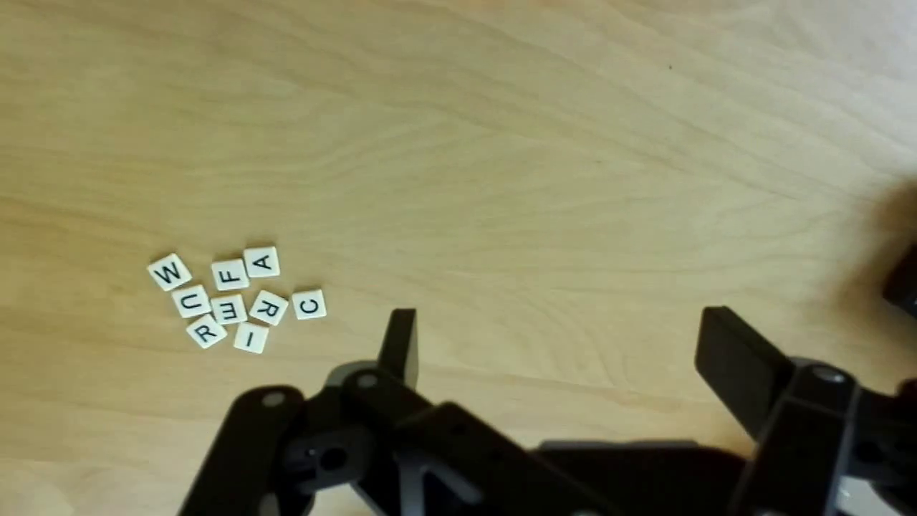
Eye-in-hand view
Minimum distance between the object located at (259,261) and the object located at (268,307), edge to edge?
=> 10 mm
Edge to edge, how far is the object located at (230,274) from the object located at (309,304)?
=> 28 mm
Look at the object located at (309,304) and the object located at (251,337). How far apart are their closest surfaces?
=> 21 mm
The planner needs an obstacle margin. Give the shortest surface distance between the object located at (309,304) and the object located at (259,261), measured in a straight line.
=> 16 mm
